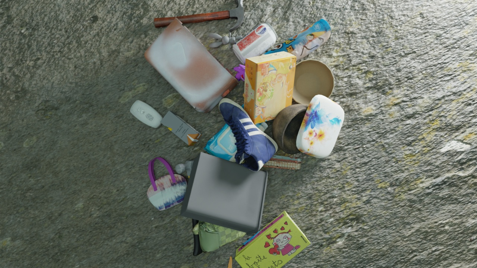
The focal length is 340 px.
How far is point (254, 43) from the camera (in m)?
1.066
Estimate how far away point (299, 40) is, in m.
1.065
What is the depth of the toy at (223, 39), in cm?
113.1
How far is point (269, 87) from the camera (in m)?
1.007
